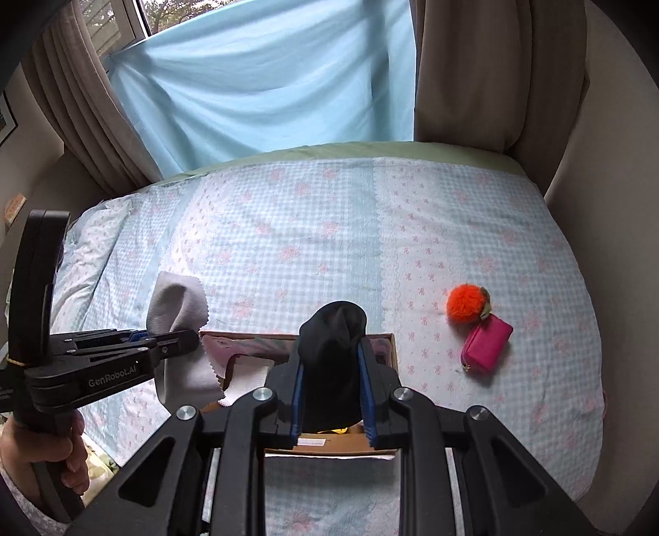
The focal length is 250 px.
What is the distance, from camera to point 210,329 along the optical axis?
0.500 m

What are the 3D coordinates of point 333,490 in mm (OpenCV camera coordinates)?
(6, 344, 315)

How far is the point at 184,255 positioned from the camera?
616 millimetres

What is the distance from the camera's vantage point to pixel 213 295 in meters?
0.537

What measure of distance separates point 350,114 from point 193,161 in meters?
0.816

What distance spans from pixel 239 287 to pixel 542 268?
0.705 metres

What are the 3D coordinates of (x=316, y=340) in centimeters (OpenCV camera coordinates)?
(-0.6, 2.5, 10.9)

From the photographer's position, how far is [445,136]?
2.284 ft

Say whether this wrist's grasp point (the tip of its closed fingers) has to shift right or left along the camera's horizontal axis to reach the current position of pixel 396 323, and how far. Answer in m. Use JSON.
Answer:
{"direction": "right", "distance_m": 0.121}

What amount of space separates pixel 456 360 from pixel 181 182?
3.434ft

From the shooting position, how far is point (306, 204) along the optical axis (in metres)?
0.625

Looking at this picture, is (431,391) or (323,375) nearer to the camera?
(323,375)

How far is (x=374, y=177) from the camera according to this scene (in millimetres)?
636

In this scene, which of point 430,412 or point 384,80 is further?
point 384,80

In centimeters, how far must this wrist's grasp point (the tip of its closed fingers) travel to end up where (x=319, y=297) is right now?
37.0

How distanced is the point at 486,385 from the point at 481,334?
0.095 metres

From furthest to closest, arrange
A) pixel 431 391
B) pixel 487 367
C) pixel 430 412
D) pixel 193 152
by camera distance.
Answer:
pixel 193 152 > pixel 431 391 > pixel 487 367 > pixel 430 412

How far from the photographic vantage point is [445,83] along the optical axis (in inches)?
20.18

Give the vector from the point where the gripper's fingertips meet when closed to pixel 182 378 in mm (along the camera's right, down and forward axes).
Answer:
(-122, 42, 41)

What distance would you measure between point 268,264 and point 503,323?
19.50 inches

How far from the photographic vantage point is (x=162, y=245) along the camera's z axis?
0.656 metres

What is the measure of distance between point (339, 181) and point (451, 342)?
489 millimetres

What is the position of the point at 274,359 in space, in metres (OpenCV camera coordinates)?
(-0.102, 0.143, 0.449)

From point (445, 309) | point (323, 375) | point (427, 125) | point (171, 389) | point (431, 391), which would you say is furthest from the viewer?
point (427, 125)

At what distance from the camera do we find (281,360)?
1.478 ft

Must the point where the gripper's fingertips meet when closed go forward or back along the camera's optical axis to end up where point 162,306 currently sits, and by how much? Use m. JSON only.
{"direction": "forward", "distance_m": 0.040}

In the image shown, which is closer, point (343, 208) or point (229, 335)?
point (229, 335)
